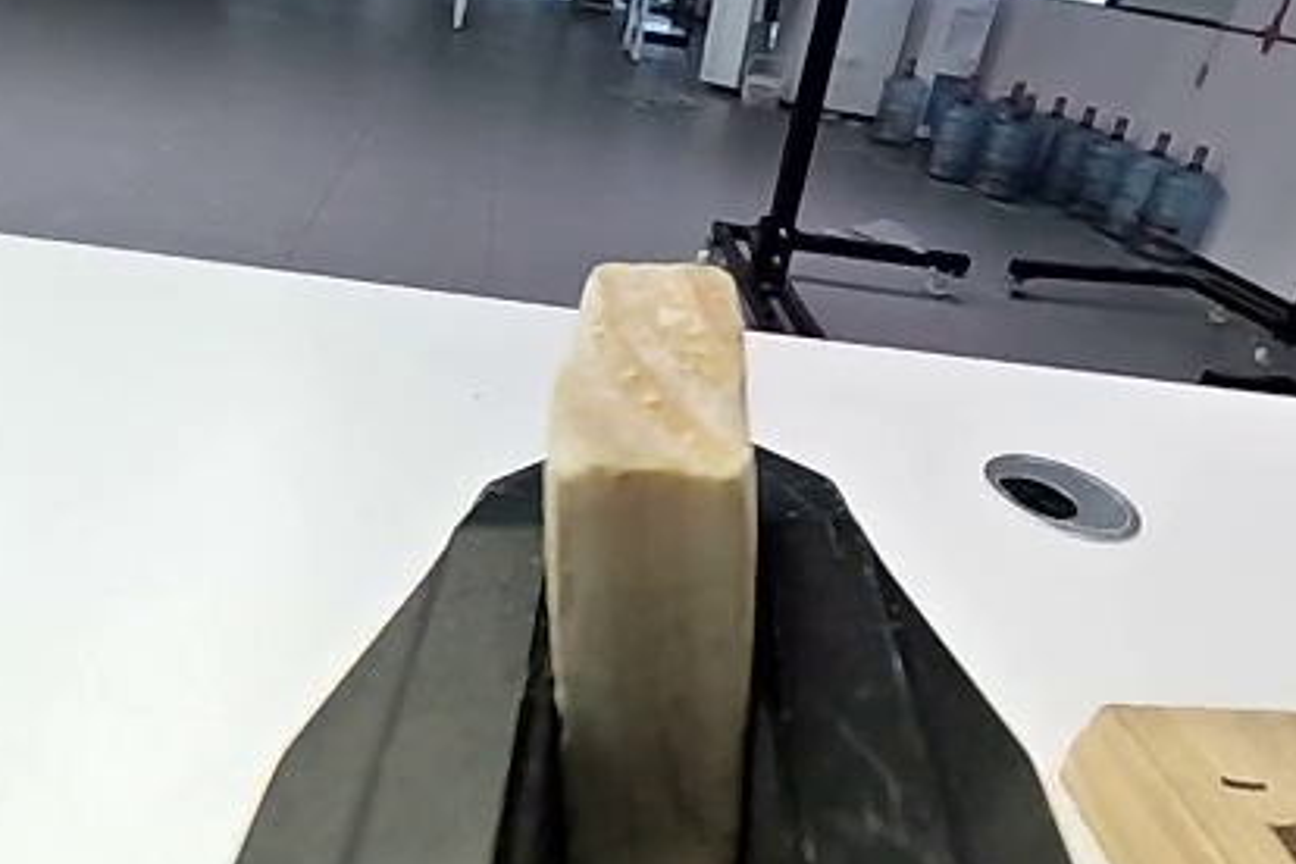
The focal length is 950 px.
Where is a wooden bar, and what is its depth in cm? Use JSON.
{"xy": [652, 486], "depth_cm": 6.0}
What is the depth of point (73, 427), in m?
0.291
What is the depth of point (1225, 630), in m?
0.311
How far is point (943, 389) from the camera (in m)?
0.444
